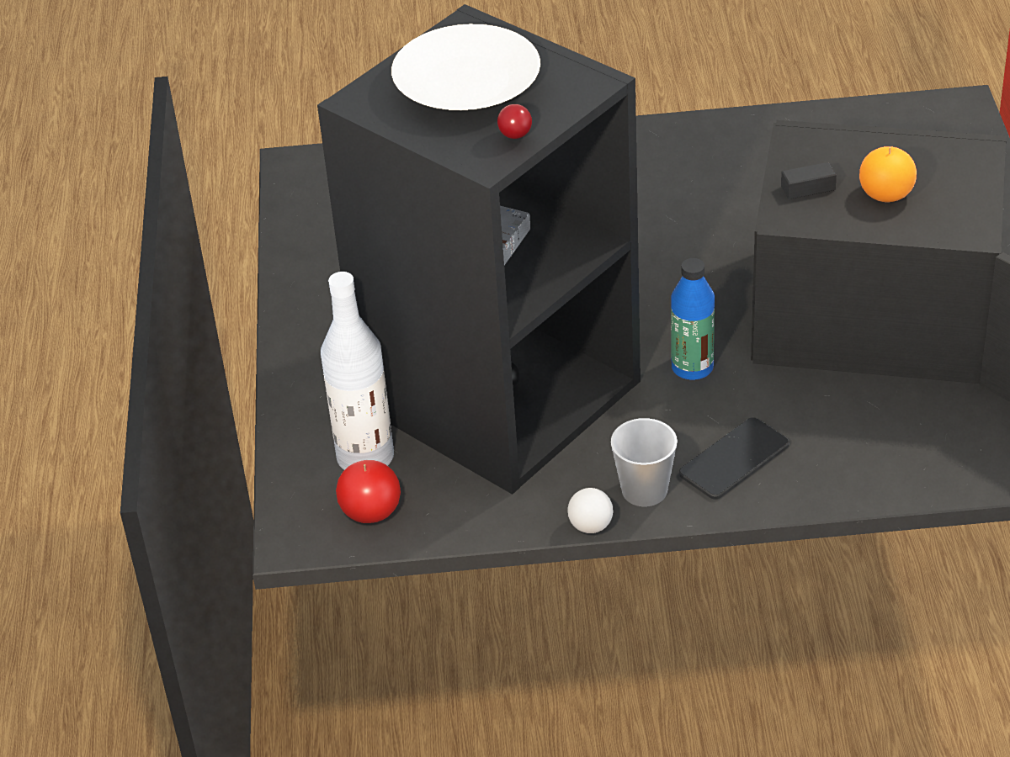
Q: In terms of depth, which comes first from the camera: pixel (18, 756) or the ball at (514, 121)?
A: the ball at (514, 121)
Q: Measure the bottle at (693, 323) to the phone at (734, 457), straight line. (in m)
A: 0.19 m
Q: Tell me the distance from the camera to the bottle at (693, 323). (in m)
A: 2.86 m
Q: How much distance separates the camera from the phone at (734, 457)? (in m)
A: 2.81 m
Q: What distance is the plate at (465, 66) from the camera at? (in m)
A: 2.63 m
